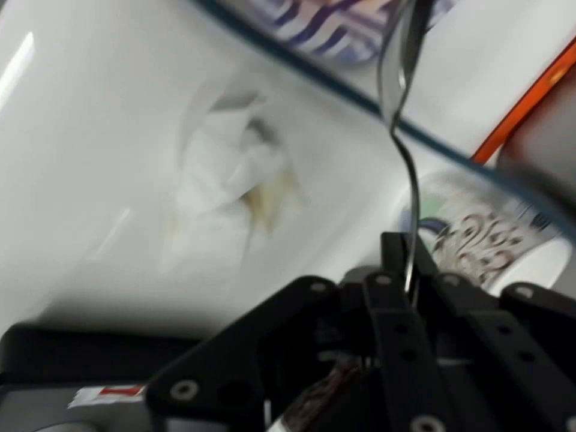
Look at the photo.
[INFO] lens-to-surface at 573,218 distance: 37.1 centimeters.
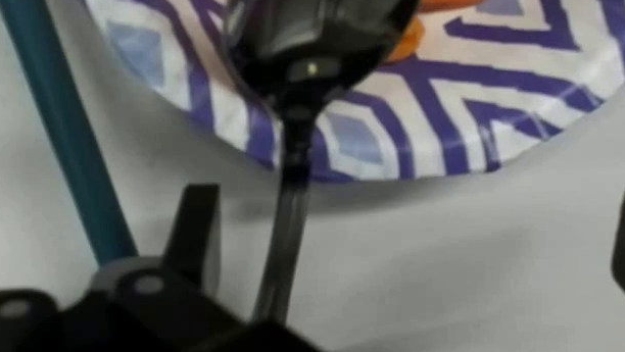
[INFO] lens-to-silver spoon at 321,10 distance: 12.7 centimeters.
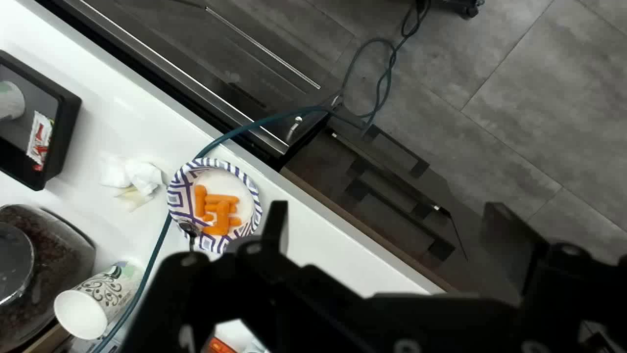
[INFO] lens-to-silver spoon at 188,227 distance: 54.0 centimeters.
